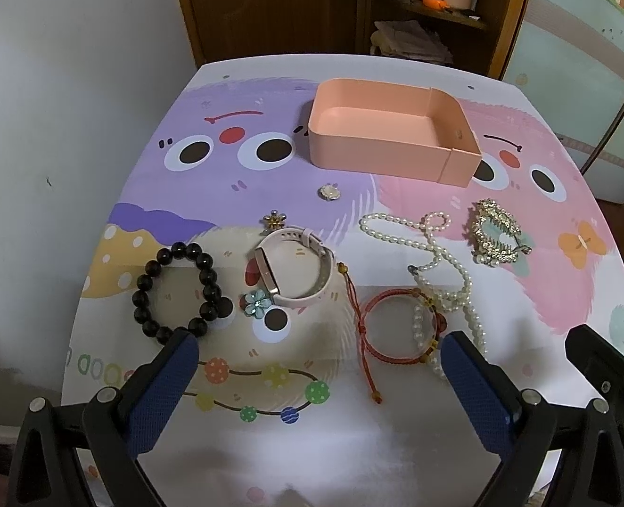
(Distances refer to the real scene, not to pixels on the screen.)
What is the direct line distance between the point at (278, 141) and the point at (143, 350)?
26.2cm
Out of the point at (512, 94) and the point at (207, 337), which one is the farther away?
the point at (512, 94)
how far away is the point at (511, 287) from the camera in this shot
22.1cm
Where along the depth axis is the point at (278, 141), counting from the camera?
32.1cm
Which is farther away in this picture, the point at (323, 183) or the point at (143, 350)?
the point at (323, 183)
